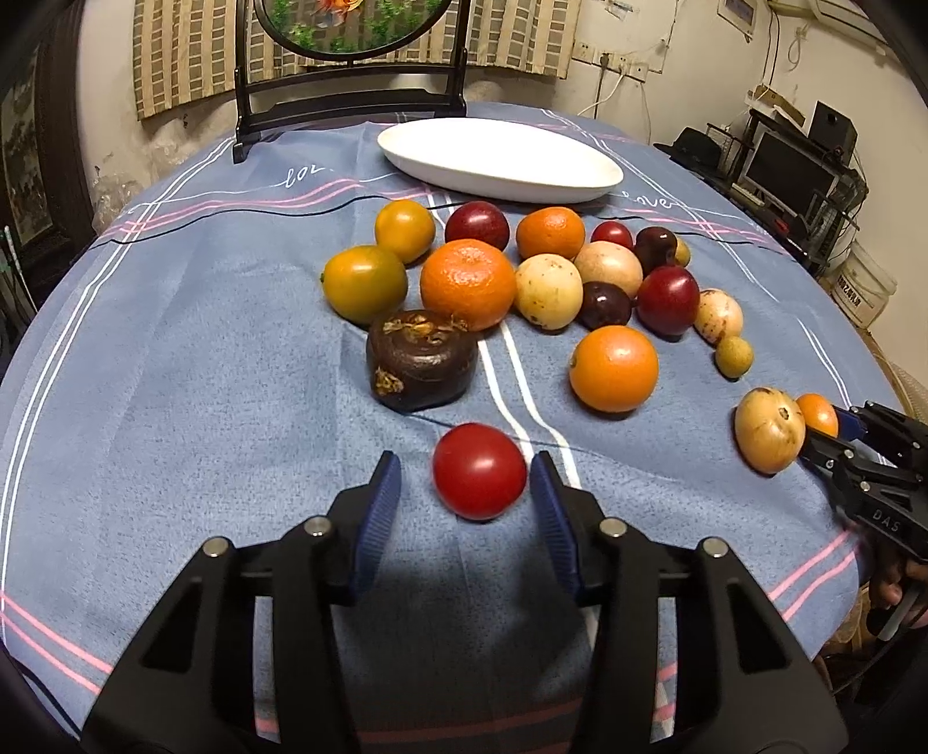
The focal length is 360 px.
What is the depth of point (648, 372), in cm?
13.3
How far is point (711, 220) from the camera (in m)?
0.338
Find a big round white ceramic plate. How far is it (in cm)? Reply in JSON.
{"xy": [468, 155], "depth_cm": 35.2}
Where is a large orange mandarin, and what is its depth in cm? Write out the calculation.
Location: (468, 278)
Edge pixels: (426, 260), (511, 303)
Apparent size = √((511 - 426)² + (303 - 260)²) = 95 px
Physical size ≈ 4.4 cm
Depth = focal length × physical size / apparent size = 360 × 4.4 / 95 = 16.7 cm
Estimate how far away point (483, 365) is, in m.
0.164
